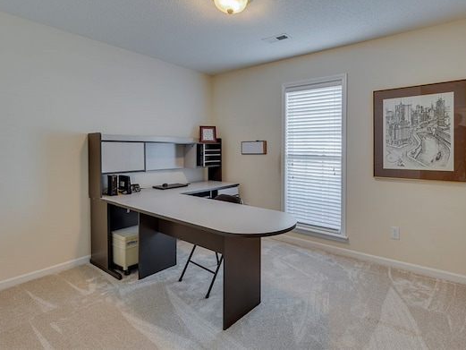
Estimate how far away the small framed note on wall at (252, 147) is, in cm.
417.2
